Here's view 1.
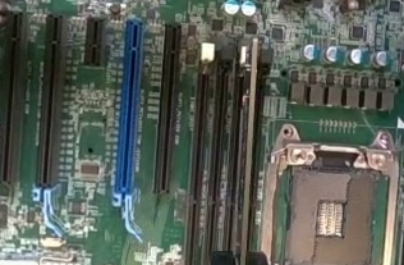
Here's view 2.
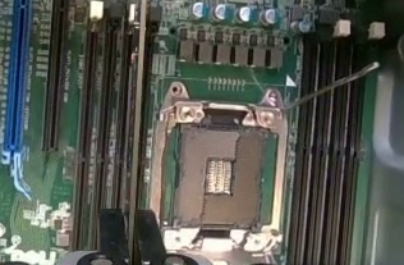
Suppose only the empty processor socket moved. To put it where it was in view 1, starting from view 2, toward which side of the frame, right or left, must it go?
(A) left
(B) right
B
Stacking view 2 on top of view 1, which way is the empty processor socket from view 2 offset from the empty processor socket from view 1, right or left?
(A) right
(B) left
B
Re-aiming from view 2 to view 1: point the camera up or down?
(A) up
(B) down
A
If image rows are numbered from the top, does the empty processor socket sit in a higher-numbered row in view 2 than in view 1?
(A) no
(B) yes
A
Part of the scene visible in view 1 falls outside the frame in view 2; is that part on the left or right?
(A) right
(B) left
B
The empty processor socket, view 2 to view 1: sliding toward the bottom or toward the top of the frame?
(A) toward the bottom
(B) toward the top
A
